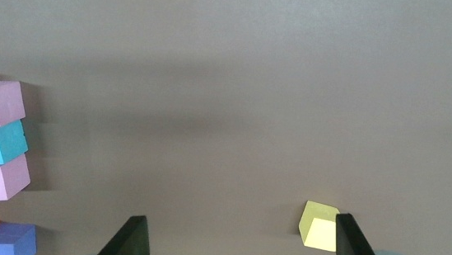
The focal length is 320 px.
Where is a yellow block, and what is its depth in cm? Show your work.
Pixel: (317, 221)
Edge pixels: (315, 248), (323, 205)
Span in pixels = √((323 − 315)² + (248 − 205)²) = 44 px
Physical span ≈ 7.8 cm
Distance from the camera = focal length × physical span / span in pixels = 320 × 7.8 / 44 = 56.7 cm
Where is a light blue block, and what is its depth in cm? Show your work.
Pixel: (11, 139)
Edge pixels: (5, 125), (13, 158)
Span in pixels = √((13 − 5)² + (158 − 125)²) = 34 px
Physical span ≈ 5.7 cm
Distance from the camera = focal length × physical span / span in pixels = 320 × 5.7 / 34 = 53.6 cm
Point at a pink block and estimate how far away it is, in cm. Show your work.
Pixel: (13, 176)
Edge pixels: (14, 158), (14, 195)
Span in pixels = 195 − 158 = 37 px
Physical span ≈ 6.1 cm
Distance from the camera = focal length × physical span / span in pixels = 320 × 6.1 / 37 = 52.8 cm
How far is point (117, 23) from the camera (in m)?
0.52
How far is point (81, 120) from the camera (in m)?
0.55
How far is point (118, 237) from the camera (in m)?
0.13
